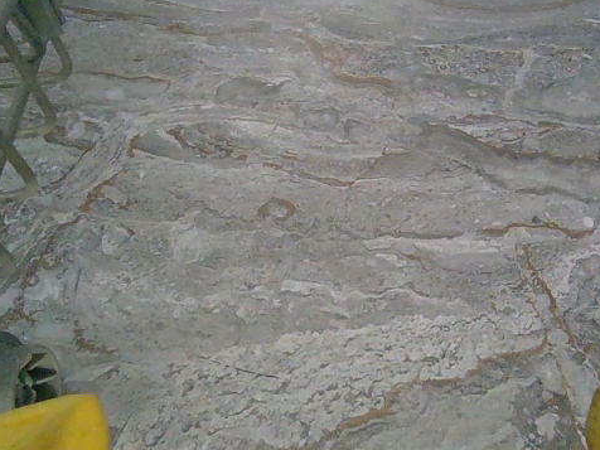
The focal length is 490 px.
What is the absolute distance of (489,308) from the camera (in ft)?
0.543

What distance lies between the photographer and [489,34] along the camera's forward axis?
0.874ft

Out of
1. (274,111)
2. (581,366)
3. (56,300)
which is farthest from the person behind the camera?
(274,111)

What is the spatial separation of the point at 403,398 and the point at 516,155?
4.77 inches

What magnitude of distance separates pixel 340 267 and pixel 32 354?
0.100 meters

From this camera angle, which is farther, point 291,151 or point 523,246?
point 291,151

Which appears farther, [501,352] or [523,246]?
[523,246]

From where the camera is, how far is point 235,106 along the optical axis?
0.236 metres

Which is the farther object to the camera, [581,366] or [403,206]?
[403,206]

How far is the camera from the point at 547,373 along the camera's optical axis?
150 mm

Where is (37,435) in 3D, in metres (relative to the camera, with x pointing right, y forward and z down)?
(-0.040, 0.078, 0.032)

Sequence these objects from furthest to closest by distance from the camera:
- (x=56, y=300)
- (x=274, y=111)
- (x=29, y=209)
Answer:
(x=274, y=111) → (x=29, y=209) → (x=56, y=300)

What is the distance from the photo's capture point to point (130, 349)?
0.164 m

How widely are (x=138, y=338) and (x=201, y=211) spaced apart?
2.19 inches

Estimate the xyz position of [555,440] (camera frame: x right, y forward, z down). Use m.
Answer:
(0.075, 0.138, 0.064)

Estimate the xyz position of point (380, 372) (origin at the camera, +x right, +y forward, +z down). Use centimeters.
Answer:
(2.6, 15.4, 4.7)

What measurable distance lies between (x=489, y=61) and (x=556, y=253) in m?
0.123

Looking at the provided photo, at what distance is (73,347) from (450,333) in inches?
4.88

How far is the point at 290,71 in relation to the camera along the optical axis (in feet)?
0.827

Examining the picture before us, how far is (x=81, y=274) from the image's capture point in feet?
0.601

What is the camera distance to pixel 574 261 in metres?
0.175

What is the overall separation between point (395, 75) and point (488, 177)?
0.257ft

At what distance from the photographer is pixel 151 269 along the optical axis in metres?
0.183
